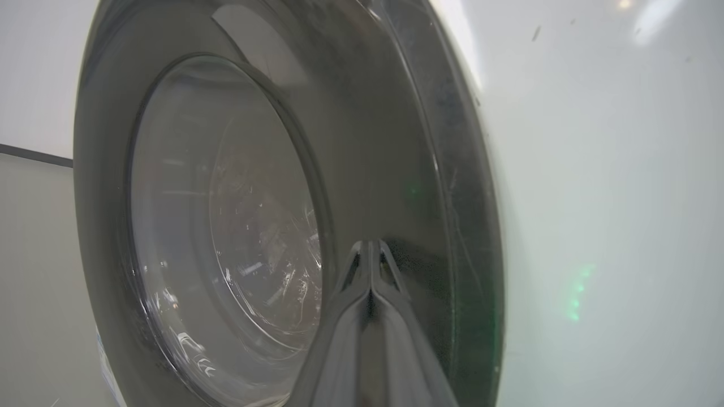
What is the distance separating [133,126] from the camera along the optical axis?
0.23 meters

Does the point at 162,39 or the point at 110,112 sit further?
the point at 110,112

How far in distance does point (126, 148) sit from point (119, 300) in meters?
0.15

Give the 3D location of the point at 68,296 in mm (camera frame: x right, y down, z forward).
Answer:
(-707, 229, 648)

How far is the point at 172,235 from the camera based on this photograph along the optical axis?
275 mm

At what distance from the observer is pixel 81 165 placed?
0.25 meters

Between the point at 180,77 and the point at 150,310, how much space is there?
0.754 ft

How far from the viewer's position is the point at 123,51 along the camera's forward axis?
0.19 meters

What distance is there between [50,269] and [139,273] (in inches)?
27.95

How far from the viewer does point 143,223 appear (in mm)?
271

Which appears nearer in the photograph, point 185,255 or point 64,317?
point 185,255

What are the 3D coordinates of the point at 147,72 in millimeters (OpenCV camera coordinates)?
(-153, -96, 197)

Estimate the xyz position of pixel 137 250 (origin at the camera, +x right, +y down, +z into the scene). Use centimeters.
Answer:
(-22.1, 4.8, 27.4)

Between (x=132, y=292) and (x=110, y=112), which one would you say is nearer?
(x=110, y=112)

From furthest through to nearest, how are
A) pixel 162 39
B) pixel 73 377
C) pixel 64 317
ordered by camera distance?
pixel 64 317
pixel 73 377
pixel 162 39

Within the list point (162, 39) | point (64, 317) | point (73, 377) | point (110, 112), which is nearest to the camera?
point (162, 39)

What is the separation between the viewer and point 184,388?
0.25 meters

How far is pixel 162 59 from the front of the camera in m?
0.18

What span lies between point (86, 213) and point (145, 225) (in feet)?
0.19

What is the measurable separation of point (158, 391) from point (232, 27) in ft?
1.03

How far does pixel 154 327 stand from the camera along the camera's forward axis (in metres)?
0.27

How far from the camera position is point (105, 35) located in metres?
0.19

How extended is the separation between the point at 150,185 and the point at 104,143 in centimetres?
5.1
